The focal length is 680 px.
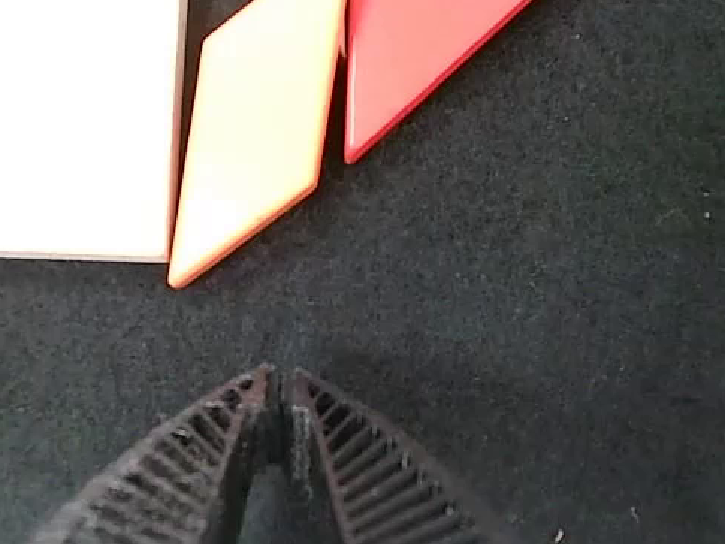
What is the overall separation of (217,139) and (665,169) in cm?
9.2

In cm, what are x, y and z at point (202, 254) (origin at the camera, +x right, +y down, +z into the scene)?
(-3.1, -0.3, 12.9)

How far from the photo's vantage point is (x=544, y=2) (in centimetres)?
14.7

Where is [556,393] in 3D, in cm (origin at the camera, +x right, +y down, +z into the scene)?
(3.9, 2.4, 13.8)

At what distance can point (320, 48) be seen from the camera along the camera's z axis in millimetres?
131

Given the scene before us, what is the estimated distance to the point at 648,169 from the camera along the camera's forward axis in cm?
14.5

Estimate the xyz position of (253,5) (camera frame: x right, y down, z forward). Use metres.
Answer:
(-0.022, -0.053, 0.135)

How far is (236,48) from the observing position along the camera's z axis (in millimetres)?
134

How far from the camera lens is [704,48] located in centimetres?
15.0

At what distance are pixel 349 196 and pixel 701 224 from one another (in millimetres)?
73

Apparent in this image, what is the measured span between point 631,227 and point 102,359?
0.362 ft

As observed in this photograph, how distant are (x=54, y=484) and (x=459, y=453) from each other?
0.259ft

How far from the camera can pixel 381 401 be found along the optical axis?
13.5 cm

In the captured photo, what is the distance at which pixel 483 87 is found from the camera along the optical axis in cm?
14.4

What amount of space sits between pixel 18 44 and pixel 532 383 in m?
0.124

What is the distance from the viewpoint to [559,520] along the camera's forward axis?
13.6 centimetres

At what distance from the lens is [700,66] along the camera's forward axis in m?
0.149

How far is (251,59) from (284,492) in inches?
3.36
